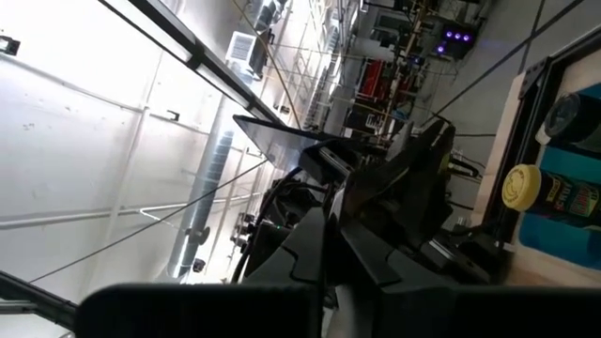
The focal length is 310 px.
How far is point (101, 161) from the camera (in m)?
2.546
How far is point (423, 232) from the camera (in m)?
0.220
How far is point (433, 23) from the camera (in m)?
4.445
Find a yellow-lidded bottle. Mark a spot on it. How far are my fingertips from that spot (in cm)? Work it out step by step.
Where the fingertips would meet: pixel (330, 222), depth ≈ 10.9 cm
Yellow-lidded bottle: pixel (521, 184), depth ≈ 31.1 cm
Forward = object depth − fingertip depth = 31.1 − 10.9 = 20.2 cm
Right of the fingertips ≈ 21.6 cm
Down from the fingertips ≈ -0.4 cm
Distance = √(forward² + right² + down²) = √(20.2² + 21.6² + (-0.4)²) = 29.6 cm
